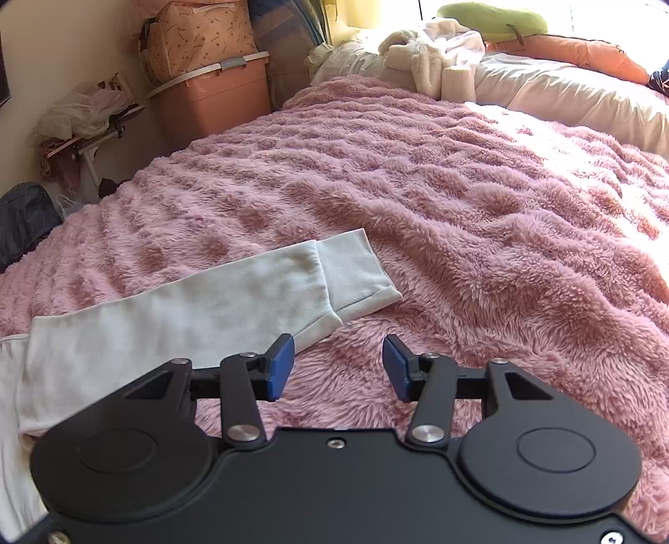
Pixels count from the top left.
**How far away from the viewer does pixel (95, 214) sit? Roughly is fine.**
615 mm

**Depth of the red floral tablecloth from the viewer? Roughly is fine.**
I'd need a view that shows the red floral tablecloth, and this one doesn't.

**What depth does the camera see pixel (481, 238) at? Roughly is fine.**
294 mm

